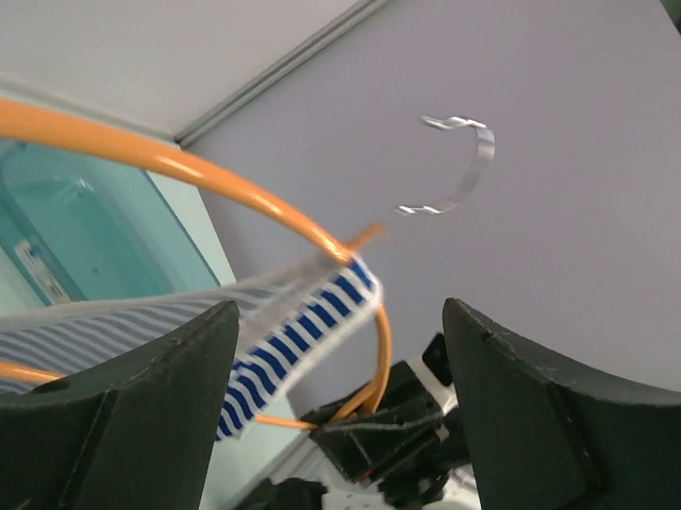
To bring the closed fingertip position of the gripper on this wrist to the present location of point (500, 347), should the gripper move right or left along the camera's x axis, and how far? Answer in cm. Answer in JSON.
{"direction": "right", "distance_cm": 3.8}

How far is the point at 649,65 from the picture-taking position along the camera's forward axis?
71.4 cm

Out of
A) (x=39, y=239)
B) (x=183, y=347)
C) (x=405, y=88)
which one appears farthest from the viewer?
(x=405, y=88)

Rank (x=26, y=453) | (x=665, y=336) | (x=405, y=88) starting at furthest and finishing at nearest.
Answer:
1. (x=405, y=88)
2. (x=665, y=336)
3. (x=26, y=453)

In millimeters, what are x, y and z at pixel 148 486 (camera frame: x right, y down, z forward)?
(-39, 45, 82)

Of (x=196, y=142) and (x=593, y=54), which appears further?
(x=196, y=142)

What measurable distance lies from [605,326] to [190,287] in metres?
0.746

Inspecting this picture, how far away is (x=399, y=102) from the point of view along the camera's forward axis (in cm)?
85.9

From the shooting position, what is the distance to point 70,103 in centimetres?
73.8

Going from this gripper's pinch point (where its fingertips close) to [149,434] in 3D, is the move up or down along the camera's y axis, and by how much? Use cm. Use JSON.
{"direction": "down", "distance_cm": 1.7}

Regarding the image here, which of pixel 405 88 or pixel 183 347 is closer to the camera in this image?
pixel 183 347

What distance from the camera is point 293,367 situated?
0.687ft

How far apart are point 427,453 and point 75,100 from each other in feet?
2.665

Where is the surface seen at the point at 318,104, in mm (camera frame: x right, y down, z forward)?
(-56, -340, 918)

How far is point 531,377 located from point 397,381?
31.5cm

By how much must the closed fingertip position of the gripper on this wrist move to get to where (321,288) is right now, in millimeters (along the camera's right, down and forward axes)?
(-9, -4, 46)

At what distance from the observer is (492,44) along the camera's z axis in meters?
0.796

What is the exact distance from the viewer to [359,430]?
13.03 inches

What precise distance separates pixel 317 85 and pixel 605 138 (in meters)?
0.583

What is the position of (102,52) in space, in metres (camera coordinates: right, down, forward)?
(-0.399, -0.341, 0.680)

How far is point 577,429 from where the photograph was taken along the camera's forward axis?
0.211 feet

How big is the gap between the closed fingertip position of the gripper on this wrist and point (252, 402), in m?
0.097

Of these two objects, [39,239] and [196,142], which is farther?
[196,142]

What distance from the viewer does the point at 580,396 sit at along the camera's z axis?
0.209ft

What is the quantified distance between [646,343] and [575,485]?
2.719 feet

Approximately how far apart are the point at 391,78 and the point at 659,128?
0.496 metres

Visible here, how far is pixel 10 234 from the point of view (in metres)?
0.491
